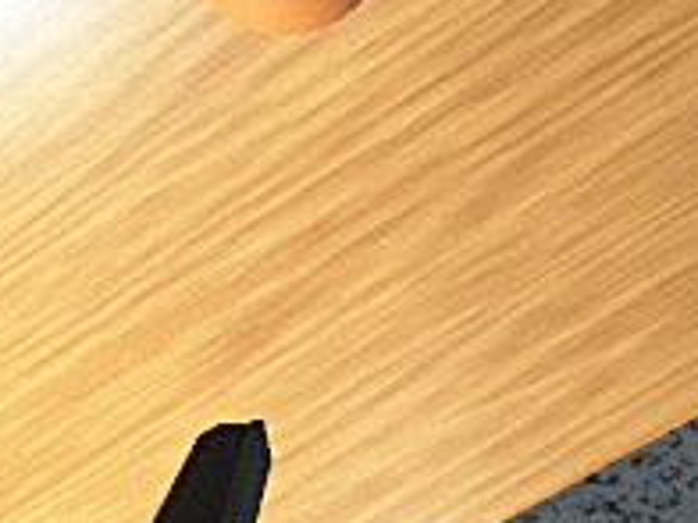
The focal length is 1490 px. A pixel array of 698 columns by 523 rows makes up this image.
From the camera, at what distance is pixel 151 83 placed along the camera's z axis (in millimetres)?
353

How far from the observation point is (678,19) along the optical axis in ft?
1.06

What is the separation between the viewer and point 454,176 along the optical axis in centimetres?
35.9

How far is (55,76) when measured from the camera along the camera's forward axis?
1.164 feet

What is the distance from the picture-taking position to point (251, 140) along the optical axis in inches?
14.16
